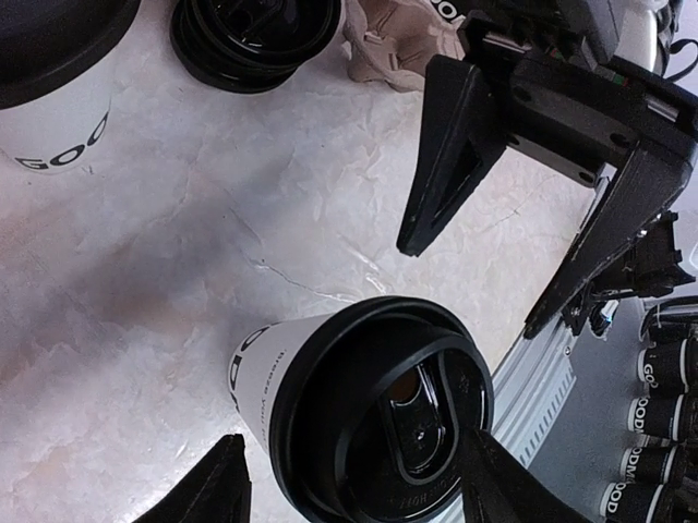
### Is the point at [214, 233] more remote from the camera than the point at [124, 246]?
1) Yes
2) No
1) Yes

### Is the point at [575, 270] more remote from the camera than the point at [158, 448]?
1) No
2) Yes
1) No

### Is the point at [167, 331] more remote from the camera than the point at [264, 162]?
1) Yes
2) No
2) No

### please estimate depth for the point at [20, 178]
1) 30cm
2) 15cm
2) 15cm

